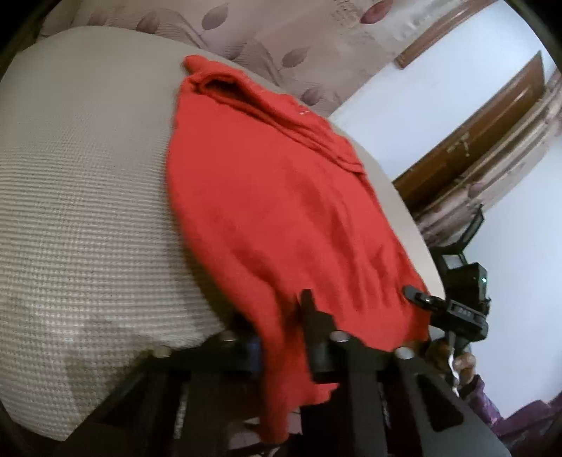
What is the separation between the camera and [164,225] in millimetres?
112

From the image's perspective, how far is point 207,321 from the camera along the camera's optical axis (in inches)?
3.91

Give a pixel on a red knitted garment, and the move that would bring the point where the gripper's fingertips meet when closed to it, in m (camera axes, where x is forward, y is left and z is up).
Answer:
(281, 197), offset (0.055, 0.000, 0.070)

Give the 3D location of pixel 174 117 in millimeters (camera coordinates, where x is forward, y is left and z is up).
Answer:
(165, 103, 115)

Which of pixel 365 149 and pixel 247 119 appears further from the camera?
pixel 365 149

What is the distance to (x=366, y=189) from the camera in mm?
391

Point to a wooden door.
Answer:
(485,134)

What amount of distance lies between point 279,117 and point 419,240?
561 mm

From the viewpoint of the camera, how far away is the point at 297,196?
20.8cm

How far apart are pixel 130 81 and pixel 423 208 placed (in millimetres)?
1379

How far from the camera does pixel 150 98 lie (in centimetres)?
15.9

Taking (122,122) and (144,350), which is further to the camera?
(122,122)

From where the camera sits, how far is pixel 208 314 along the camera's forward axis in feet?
0.333

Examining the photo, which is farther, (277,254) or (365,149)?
(365,149)

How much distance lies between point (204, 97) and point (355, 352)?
0.278 meters

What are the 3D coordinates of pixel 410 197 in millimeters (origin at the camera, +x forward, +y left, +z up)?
(1116, -765, 240)

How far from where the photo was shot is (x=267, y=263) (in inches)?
5.11

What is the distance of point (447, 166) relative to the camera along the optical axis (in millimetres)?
904

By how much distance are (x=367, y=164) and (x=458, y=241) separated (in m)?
1.145
